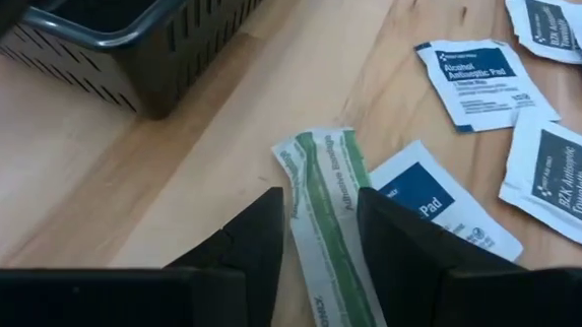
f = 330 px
to line up with the black bin seen at <77, 34>, should the gripper go left or right?
=> left
Does moving the gripper forward 1 inch result in the fingertips passing the white packet seen at <486, 87>?
=> nope
From the camera's view, does the black bin seen at <77, 34> sit to the right or to the left of the white packet seen at <486, 87>?
=> left
